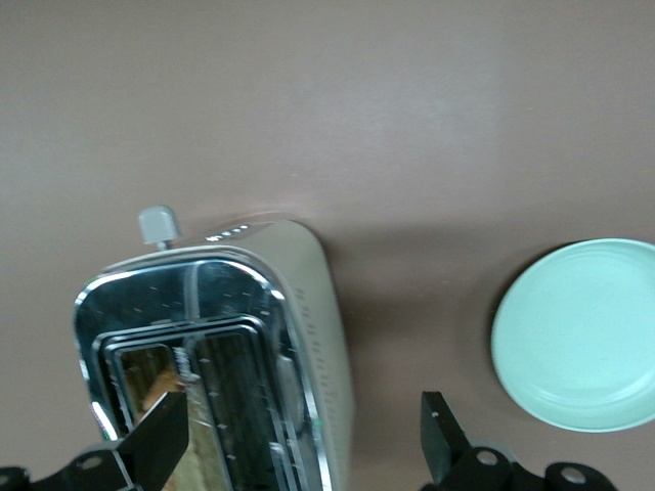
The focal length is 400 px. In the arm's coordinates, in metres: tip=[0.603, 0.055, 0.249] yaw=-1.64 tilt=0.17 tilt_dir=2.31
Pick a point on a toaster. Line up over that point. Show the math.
Toaster: pixel (223, 317)
Spot straight below the gripper: (349, 258)
Error right in the image ≈ -0.064 m
Error up in the image ≈ 0.006 m (measured parallel to the ground, though from here the point appears below the landing spot)
Image right, in the arm's axes = (cos(yaw), sin(yaw)) = (cos(-1.64), sin(-1.64)) = (-0.069, -0.998)
Image up, in the arm's axes = (-sin(yaw), cos(yaw)) = (0.998, -0.069)
Move = error right × image right + error up × image up = -0.064 × (-0.069, -0.998) + 0.006 × (0.998, -0.069) = (0.010, 0.063) m
Goal = tip + move = (0.603, 0.055) + (0.010, 0.063) = (0.613, 0.118) m
Length of the move = √(0.010² + 0.063²) = 0.064 m
Lined up to begin with (within 0.02 m)? 0.064 ≥ 0.02, so no
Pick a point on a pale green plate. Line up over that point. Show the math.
Pale green plate: pixel (574, 332)
Spot straight below the gripper: (349, 258)
Error right in the image ≈ 0.228 m
Error up in the image ≈ -0.076 m
Image right, in the arm's axes = (cos(yaw), sin(yaw)) = (cos(-1.64), sin(-1.64)) = (-0.069, -0.998)
Image up, in the arm's axes = (-sin(yaw), cos(yaw)) = (0.998, -0.069)
Move = error right × image right + error up × image up = 0.228 × (-0.069, -0.998) + (-0.076) × (0.998, -0.069) = (-0.092, -0.222) m
Goal = tip + move = (0.603, 0.055) + (-0.092, -0.222) = (0.511, -0.167) m
Length of the move = √((-0.092)² + (-0.222)²) = 0.240 m
Lined up to begin with (within 0.02 m)? 0.240 ≥ 0.02, so no
